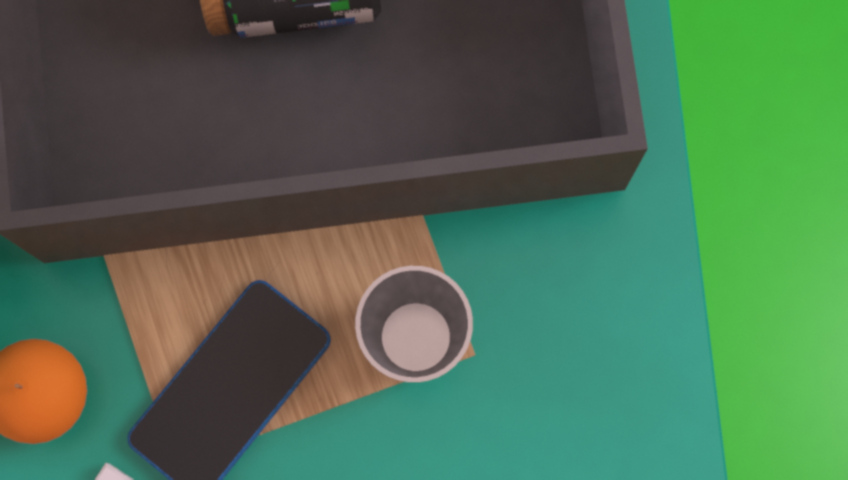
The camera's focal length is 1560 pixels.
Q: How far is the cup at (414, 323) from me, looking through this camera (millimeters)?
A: 1050 millimeters
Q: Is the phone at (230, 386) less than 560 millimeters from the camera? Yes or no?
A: no
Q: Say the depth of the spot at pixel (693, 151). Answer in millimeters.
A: 1992 millimeters
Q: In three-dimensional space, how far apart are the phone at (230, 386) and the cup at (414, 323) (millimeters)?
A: 130 millimeters
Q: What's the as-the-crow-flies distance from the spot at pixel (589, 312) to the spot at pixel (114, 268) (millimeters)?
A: 324 millimeters
